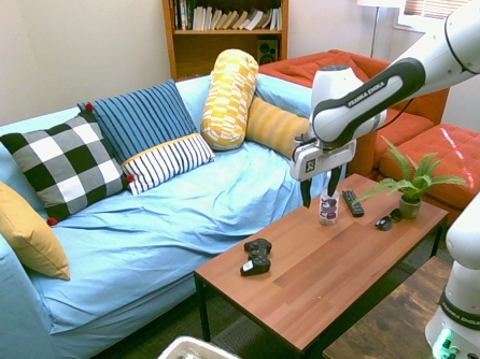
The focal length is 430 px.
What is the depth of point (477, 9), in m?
0.650
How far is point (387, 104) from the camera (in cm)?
76.6
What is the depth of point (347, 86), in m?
0.910
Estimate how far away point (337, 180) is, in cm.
113.0
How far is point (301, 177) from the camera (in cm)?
101.8
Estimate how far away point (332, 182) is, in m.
1.135
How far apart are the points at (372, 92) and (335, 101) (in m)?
0.085
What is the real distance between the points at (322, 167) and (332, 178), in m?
0.090
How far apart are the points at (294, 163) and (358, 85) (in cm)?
22.6
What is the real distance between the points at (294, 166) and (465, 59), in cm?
43.4
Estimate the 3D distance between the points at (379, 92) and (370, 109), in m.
0.033
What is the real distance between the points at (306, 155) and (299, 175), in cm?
5.1
